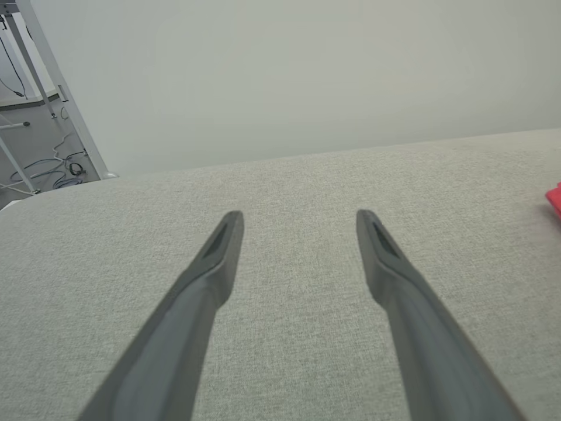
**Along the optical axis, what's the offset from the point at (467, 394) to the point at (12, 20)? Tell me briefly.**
Estimated 1.736 m.

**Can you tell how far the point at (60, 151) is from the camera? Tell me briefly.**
1.644 m from the camera.

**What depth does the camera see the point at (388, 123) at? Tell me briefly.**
0.631 m from the camera.

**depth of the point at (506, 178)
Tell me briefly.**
Somewhere near 0.321 m.

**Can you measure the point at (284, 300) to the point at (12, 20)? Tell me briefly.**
Around 2.727 m, point to point.

